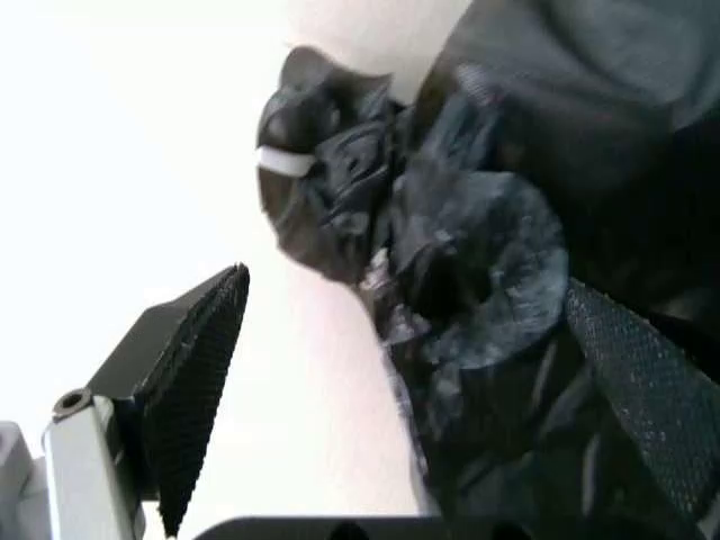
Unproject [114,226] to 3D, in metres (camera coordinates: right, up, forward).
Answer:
(-0.173, 0.025, 0.257)

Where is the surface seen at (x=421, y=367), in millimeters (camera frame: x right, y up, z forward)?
(26, -29, 148)

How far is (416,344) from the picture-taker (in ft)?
0.475

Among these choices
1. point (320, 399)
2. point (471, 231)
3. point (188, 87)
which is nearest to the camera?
point (471, 231)

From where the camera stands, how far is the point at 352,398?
249mm

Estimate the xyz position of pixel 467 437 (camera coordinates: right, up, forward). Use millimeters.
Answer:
(46, -51, 151)

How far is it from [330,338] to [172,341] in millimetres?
154

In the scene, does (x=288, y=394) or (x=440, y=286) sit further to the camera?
(x=288, y=394)

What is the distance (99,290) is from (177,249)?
0.096m

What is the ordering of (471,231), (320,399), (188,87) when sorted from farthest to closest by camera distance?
(320,399) → (188,87) → (471,231)

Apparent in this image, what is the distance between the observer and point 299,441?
28.9 cm

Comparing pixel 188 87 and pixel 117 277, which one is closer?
pixel 188 87

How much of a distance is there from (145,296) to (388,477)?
0.211 m

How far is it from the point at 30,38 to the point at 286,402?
0.776 feet

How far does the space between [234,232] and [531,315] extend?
0.562 feet

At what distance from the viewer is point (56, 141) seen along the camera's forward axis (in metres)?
0.242

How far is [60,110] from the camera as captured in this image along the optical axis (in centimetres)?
23.1

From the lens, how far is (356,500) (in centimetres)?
29.6

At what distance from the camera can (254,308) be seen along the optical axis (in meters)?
0.245

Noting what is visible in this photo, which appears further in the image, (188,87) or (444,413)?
(188,87)

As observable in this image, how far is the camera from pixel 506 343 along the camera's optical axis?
0.130 metres

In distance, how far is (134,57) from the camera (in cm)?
20.2
